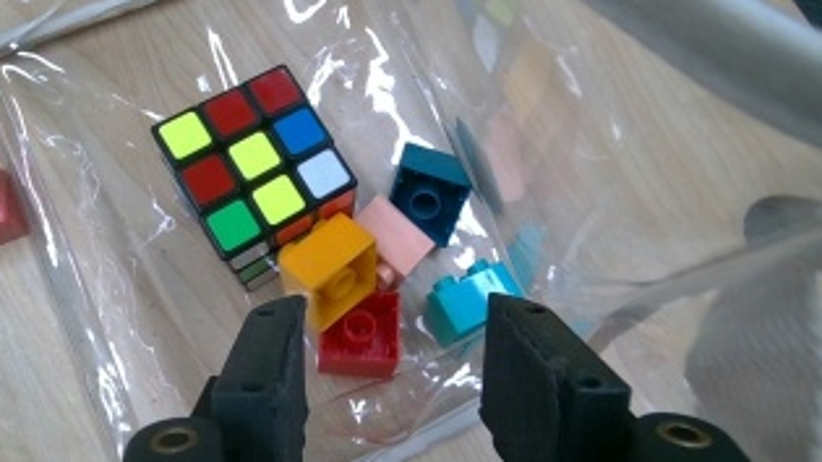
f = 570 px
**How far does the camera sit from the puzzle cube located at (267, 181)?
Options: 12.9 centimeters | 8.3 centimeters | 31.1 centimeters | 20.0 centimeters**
20.0 centimeters

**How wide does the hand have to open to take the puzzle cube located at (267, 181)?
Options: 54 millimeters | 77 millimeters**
54 millimeters

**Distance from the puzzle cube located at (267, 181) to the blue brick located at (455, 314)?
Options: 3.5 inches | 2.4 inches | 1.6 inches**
3.5 inches

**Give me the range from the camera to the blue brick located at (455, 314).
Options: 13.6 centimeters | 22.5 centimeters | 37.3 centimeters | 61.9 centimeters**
22.5 centimeters

